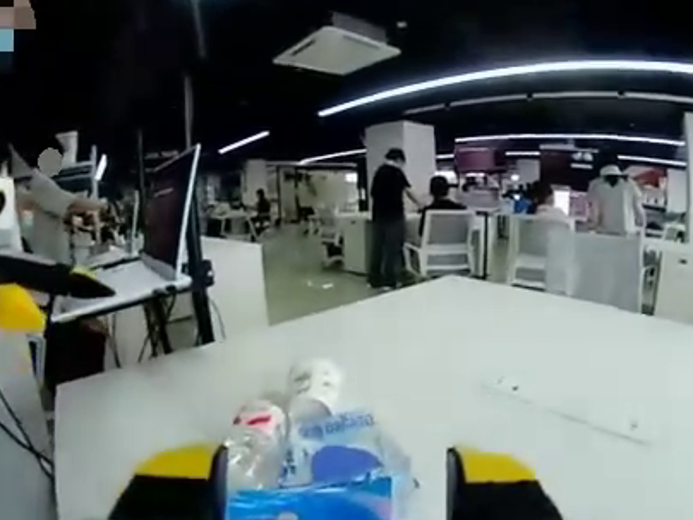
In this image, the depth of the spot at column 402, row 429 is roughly 16.0 inches.
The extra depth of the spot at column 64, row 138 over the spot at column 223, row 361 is 108.5 inches.
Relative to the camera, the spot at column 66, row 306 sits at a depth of 19.1 inches.
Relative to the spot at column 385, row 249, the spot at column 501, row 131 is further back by 55.9 inches.
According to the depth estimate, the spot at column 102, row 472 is 11.5 inches from the camera.
